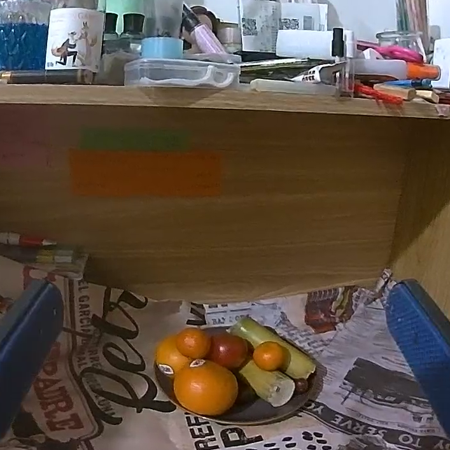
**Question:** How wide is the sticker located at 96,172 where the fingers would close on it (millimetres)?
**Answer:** 61 millimetres

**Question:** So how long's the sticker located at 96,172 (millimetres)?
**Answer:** 208 millimetres

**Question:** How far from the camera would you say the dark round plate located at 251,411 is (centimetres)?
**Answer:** 36.5 centimetres

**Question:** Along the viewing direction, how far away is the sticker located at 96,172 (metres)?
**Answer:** 0.503 metres

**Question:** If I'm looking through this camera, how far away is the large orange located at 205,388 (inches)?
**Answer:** 13.4 inches

